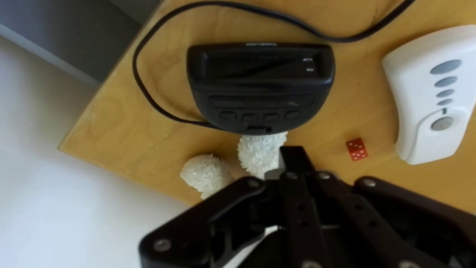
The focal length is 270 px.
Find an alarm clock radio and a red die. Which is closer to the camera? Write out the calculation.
Alarm clock radio: at (261, 88), depth: about 17.2 cm
Red die: at (357, 150), depth: about 26.7 cm
Comparison: 17.2 < 26.7
Closer: alarm clock radio
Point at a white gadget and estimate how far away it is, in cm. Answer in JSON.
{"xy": [420, 96], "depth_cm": 19.3}
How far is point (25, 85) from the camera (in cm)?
32.6
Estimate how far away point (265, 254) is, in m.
0.084
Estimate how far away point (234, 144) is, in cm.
27.6
